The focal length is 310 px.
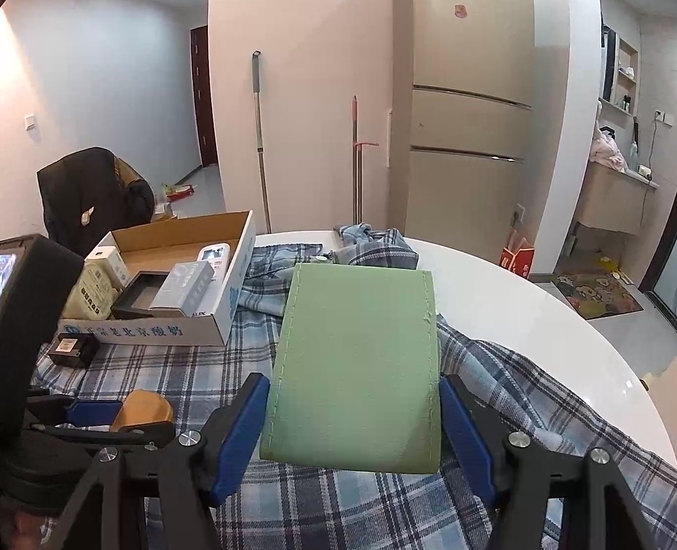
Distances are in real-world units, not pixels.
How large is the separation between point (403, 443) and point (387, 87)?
1627 mm

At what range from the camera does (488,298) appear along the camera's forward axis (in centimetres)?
30.4

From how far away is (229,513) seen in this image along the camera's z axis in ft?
0.436

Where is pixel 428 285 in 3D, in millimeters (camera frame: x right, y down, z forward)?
(44, 5, 143)

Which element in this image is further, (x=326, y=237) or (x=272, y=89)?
(x=272, y=89)

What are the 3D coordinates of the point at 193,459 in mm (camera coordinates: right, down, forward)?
(-40, 48, 63)

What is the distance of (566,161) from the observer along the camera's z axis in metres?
1.120

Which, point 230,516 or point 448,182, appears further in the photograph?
point 448,182

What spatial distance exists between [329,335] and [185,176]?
13.699 ft

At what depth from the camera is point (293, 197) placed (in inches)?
65.80

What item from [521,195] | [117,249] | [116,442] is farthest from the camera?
[521,195]

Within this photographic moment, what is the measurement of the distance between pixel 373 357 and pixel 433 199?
47.27 inches

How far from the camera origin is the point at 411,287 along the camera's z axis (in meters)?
0.143

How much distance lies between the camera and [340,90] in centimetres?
134.7

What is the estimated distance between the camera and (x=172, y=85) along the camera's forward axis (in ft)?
9.154

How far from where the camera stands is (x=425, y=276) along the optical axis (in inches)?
5.77

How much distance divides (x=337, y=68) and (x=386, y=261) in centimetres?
142.5

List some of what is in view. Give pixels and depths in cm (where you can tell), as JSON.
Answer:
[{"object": "light green flat case", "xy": [357, 364], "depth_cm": 12.0}, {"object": "dark chair", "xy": [90, 191]}, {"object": "round white table", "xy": [525, 305], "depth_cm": 29.3}]
